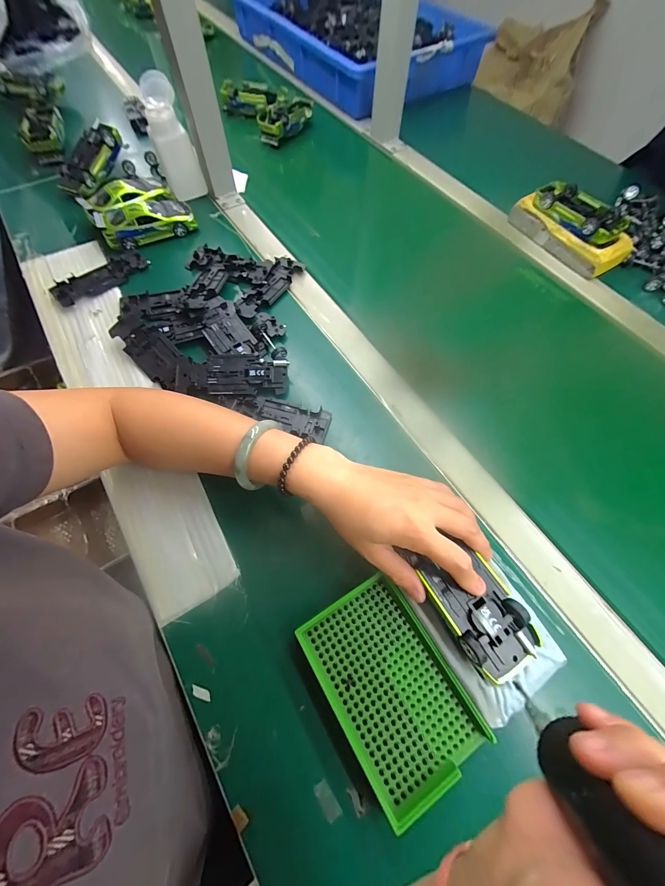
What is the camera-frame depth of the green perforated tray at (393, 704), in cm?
25.1
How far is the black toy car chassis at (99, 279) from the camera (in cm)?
44.3
